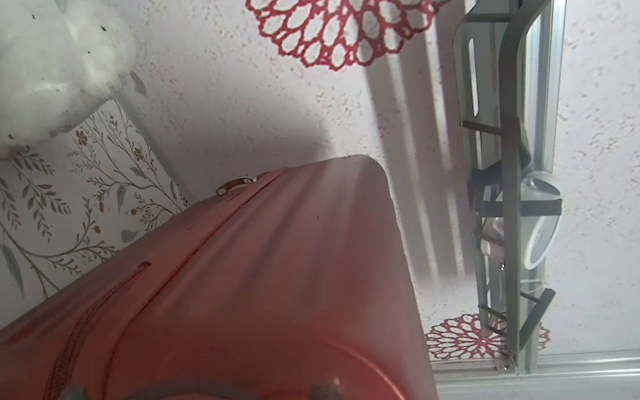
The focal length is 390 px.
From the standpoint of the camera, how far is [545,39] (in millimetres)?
414

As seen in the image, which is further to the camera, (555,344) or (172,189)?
(555,344)

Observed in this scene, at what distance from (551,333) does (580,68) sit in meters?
0.506

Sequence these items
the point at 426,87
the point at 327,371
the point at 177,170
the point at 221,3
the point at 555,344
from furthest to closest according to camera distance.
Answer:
the point at 555,344 > the point at 177,170 > the point at 426,87 > the point at 221,3 > the point at 327,371

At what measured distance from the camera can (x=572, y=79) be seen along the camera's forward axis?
47.8cm

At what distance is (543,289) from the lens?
0.710 metres

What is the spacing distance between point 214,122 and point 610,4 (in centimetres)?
39.5

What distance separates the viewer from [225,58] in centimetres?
42.9

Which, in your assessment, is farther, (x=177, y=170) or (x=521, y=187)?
(x=177, y=170)

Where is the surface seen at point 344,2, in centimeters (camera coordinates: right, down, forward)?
(2.0, -18.7, 40.6)

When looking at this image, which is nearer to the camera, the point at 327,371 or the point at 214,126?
the point at 327,371

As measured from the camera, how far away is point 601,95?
495mm

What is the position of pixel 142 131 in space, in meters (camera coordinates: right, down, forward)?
(-0.228, -0.082, 0.457)

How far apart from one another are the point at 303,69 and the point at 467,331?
0.609 metres

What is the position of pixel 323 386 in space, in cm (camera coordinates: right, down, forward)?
(-0.1, 4.1, 9.5)

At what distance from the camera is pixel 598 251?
0.667m

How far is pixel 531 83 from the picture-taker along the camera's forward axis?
1.448 ft

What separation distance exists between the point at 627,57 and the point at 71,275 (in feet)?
1.815

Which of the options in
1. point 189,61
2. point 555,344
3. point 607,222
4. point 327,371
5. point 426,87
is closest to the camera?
point 327,371

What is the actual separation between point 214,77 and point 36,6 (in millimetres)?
282

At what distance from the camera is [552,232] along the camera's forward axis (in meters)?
0.508

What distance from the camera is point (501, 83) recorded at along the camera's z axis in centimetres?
34.0

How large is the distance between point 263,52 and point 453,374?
30.75 inches
